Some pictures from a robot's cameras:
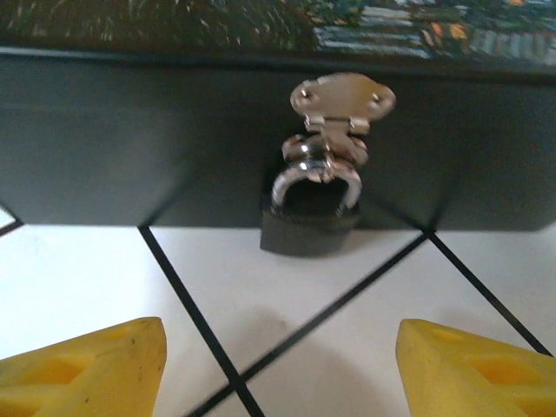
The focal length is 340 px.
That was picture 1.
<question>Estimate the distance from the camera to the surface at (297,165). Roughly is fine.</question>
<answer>0.09 m.</answer>
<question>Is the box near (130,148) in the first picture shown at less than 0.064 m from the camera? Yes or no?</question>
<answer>No.</answer>
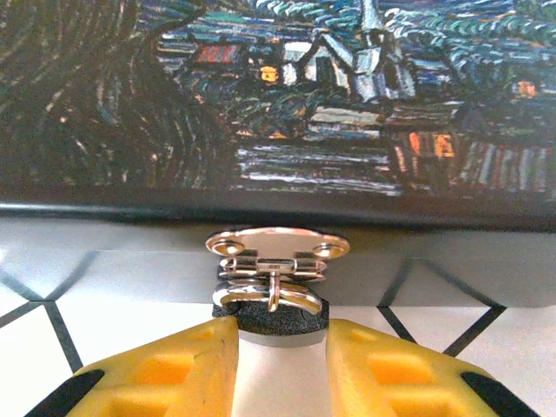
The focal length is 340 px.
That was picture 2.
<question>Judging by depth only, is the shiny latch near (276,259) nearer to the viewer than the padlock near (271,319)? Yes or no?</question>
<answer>Yes.</answer>
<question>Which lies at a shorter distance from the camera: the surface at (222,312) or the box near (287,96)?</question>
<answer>The box near (287,96).</answer>
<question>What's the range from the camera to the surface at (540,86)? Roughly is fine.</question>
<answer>0.08 m.</answer>
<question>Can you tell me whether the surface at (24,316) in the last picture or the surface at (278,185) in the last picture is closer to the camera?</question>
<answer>The surface at (278,185) in the last picture.</answer>
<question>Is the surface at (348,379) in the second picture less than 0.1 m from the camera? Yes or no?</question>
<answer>Yes.</answer>
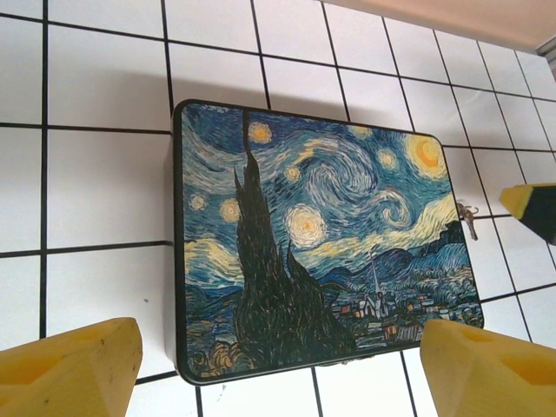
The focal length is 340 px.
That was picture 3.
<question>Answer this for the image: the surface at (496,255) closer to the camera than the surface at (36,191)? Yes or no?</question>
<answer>No.</answer>
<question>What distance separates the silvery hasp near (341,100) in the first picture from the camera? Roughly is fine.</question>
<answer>0.08 m.</answer>
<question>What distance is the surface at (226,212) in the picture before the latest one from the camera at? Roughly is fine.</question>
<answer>0.06 m.</answer>
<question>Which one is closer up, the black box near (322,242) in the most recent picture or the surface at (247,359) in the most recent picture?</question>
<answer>The surface at (247,359) in the most recent picture.</answer>
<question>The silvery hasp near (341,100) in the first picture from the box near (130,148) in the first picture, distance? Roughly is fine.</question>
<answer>0.06 m.</answer>
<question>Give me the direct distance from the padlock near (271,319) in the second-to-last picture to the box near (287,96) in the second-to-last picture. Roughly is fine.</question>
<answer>0.07 m.</answer>
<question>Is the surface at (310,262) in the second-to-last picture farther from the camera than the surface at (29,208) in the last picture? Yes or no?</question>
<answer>No.</answer>
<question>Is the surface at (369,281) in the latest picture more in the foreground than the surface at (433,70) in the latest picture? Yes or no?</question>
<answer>Yes.</answer>
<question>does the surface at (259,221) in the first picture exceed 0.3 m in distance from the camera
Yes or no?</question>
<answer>No.</answer>
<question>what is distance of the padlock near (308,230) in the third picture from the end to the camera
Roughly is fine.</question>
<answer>0.11 m.</answer>
